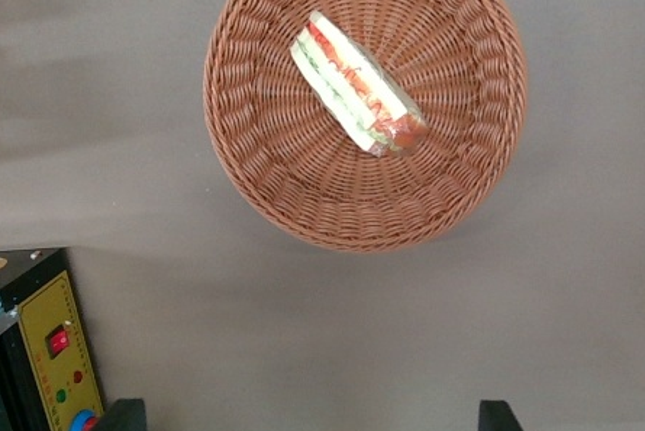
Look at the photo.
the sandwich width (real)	5.9 cm
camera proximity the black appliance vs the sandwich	the sandwich
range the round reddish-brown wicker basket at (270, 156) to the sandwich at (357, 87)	14.5 cm
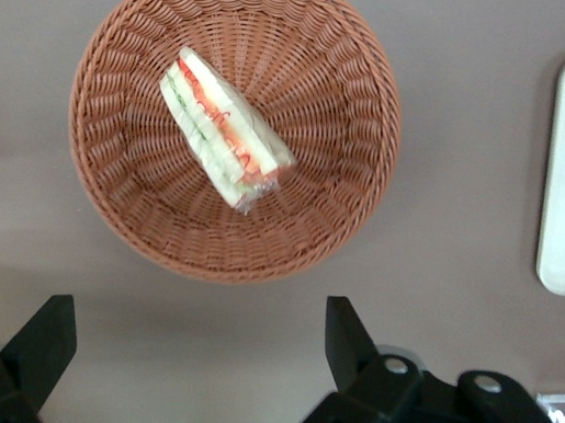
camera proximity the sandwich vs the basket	the sandwich
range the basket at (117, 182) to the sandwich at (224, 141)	14.4 cm
